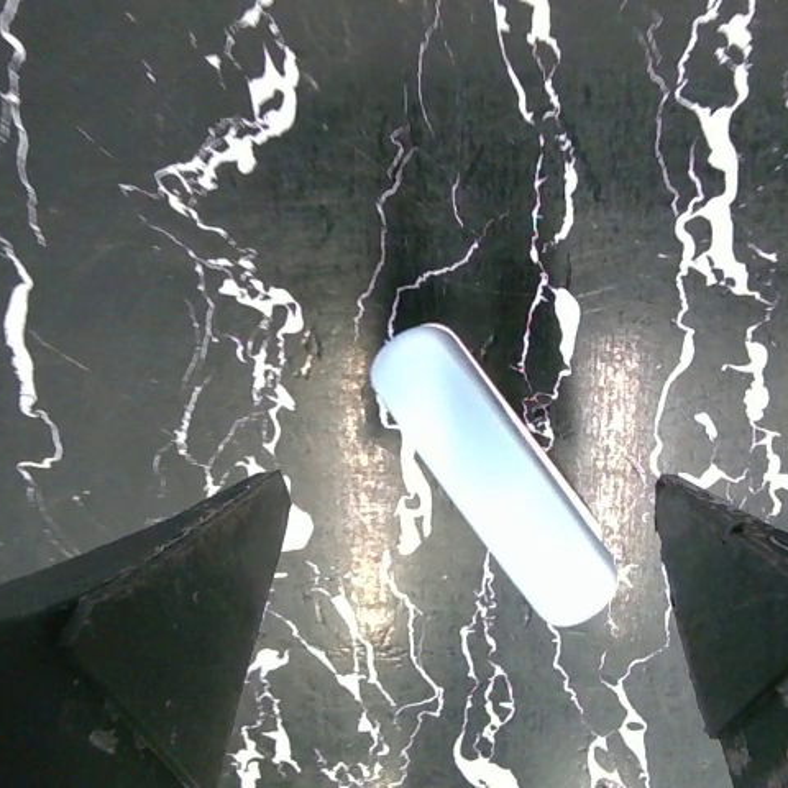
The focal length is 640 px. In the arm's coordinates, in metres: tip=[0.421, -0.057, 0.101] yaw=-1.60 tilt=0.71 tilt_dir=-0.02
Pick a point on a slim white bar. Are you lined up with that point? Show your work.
Slim white bar: pixel (481, 455)
Where the gripper would land, going straight down: (469, 439)
Gap right in the picture ≈ 0.003 m
Gap up in the picture ≈ -0.004 m
Picture right, in the arm's axes = (cos(yaw), sin(yaw)) = (cos(-1.60), sin(-1.60)) = (-0.029, -1.000)
Picture up, in the arm's axes = (-sin(yaw), cos(yaw)) = (1.000, -0.029)
Move = gap right × picture right + gap up × picture up = 0.003 × (-0.029, -1.000) + (-0.004) × (1.000, -0.029) = (-0.004, -0.003) m
New position = tip + move = (0.421, -0.057) + (-0.004, -0.003) = (0.417, -0.060) m
Distance to move = √((-0.004)² + (-0.003)²) = 0.005 m
Lined up (within 0.02 m)? 0.005 < 0.02, so yes
